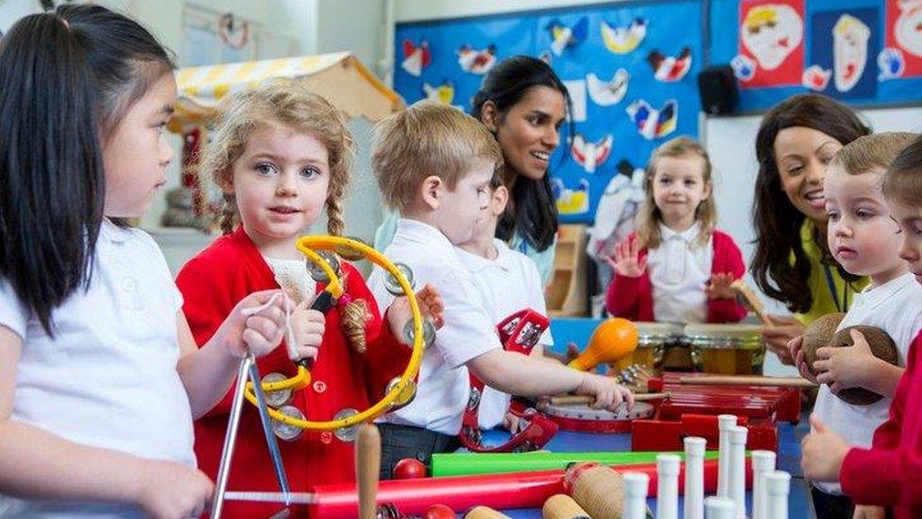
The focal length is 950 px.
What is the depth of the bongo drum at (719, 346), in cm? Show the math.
Edge pixels: (690, 350), (766, 349)
Actual size ≈ 18.5 cm
Size in pixels = √((766 − 690)² + (350 − 349)²) = 76 px
Depth = focal length × actual size / size in pixels = 950 × 18.5 / 76 = 231.2 cm
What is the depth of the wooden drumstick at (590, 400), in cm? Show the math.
Edge pixels: (546, 402), (670, 396)
Actual size ≈ 22.8 cm
Size in pixels = √((670 − 546)² + (402 − 396)²) = 124 px
Depth = focal length × actual size / size in pixels = 950 × 22.8 / 124 = 174.7 cm
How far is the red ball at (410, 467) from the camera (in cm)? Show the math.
Edge pixels: (393, 470), (426, 468)
Actual size ≈ 4.5 cm
Size in pixels = √((426 − 393)² + (470 − 468)²) = 33 px
Depth = focal length × actual size / size in pixels = 950 × 4.5 / 33 = 129.5 cm
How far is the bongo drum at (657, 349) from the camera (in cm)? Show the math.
Edge pixels: (637, 331), (680, 331)
Actual size ≈ 10.6 cm
Size in pixels = 680 − 637 = 43 px
Depth = focal length × actual size / size in pixels = 950 × 10.6 / 43 = 234.2 cm
